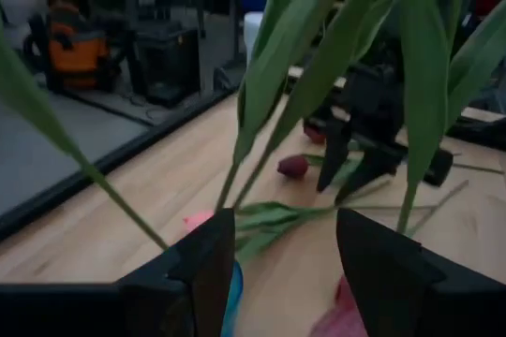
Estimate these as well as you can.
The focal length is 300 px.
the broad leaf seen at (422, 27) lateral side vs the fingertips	Right.
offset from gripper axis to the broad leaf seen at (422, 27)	5.1 cm right, 6.8 cm up.
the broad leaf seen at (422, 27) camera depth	11.3 cm.
